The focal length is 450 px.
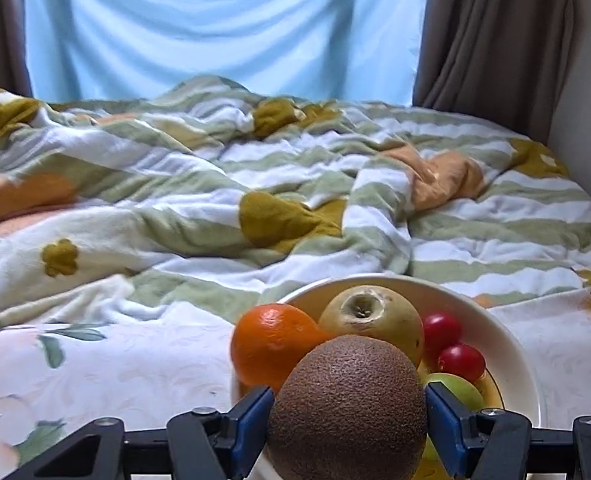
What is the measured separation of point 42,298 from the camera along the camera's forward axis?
59.6 centimetres

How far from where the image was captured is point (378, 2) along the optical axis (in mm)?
1274

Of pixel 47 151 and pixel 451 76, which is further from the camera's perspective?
pixel 451 76

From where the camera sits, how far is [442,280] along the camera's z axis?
2.115 feet

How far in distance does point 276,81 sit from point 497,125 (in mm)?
714

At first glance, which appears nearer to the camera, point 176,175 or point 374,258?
point 374,258

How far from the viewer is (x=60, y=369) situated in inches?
11.50

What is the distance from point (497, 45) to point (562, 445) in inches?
54.99

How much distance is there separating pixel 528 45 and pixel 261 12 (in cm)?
83.1

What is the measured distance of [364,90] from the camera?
145.2 cm

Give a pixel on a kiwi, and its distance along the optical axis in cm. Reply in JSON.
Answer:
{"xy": [348, 421], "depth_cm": 11.4}

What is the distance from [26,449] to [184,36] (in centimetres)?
133.5

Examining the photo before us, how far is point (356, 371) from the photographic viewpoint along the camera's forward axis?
12.4 cm

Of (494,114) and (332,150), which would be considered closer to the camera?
(332,150)

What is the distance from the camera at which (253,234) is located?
68.9 centimetres

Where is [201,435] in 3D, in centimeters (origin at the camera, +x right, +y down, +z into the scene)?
(-2.2, 4.3, 9.2)

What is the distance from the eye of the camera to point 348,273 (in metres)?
0.56

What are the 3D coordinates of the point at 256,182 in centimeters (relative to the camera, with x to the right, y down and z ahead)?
(-7.6, -11.2, 86.3)
